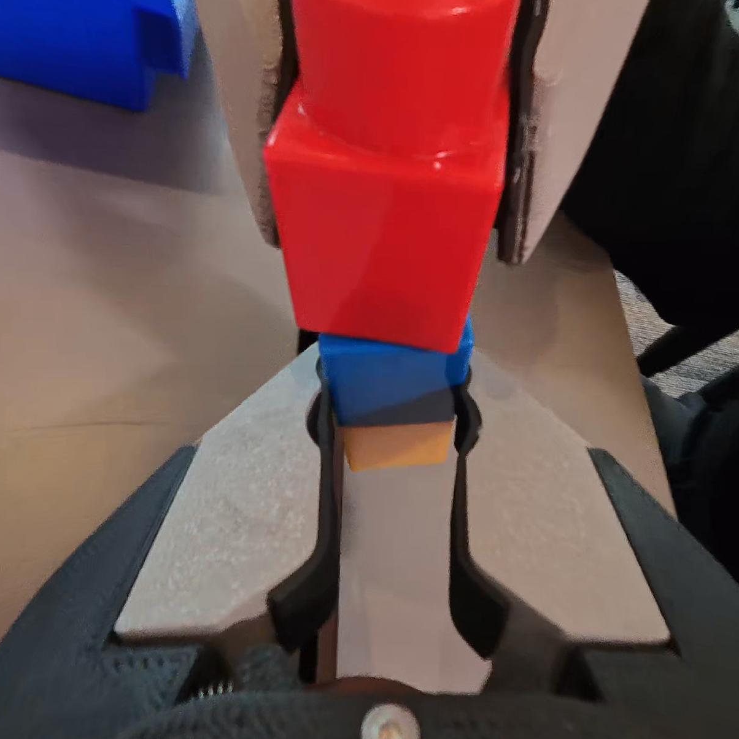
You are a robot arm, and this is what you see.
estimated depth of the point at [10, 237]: 0.194 m
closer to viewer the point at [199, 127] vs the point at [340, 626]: The point at [340, 626]
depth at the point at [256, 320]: 0.206 m
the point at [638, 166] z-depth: 0.252 m
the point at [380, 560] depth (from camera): 0.174 m
